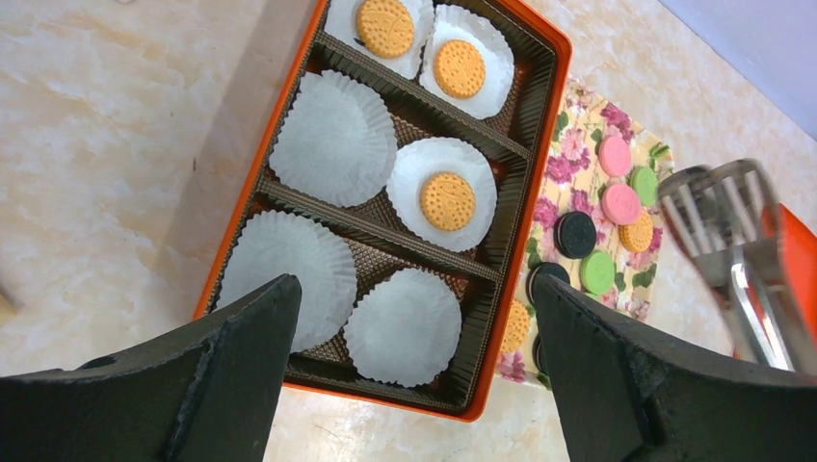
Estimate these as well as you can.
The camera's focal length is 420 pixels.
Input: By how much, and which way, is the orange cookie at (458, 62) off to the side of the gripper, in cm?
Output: Right: 3.6 centimeters.
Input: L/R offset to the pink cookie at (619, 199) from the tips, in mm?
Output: Right: 214 millimeters.
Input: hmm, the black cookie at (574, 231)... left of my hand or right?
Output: Right.
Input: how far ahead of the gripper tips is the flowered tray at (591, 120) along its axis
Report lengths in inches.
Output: ~11.4 inches.
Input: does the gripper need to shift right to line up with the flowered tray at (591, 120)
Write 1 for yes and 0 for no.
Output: 1
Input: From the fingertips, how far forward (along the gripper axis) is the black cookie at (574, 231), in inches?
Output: ~6.9 inches.
